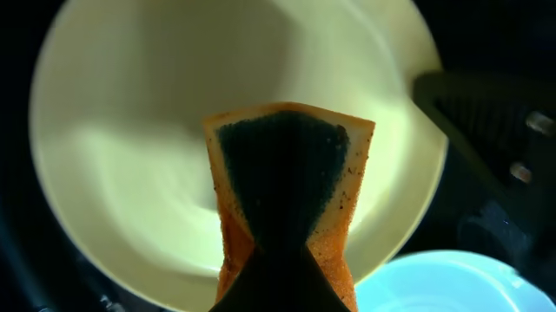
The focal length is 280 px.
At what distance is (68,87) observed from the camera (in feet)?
0.389

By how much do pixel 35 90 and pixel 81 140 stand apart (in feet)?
0.086

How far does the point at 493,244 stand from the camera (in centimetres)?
18.6

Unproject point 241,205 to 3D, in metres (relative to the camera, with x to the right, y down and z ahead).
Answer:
(-0.011, 0.013, 0.076)

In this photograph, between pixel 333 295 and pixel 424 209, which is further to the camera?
pixel 424 209

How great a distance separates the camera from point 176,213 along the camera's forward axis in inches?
5.64

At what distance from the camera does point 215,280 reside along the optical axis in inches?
6.33

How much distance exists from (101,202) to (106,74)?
61 mm

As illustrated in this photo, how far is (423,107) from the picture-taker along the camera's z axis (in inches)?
5.42

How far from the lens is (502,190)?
11.0 centimetres

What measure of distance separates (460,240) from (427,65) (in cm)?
11.8

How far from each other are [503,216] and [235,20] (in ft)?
0.658

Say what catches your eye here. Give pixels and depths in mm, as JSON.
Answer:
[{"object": "sponge", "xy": [287, 199], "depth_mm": 76}, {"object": "yellow plate", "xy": [122, 173], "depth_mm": 134}]

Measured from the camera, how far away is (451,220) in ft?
0.579

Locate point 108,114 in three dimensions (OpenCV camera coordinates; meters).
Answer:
(-0.078, -0.019, 0.126)

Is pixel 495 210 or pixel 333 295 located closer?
pixel 333 295

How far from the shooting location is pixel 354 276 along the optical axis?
0.169m

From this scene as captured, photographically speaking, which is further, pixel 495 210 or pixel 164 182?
pixel 495 210
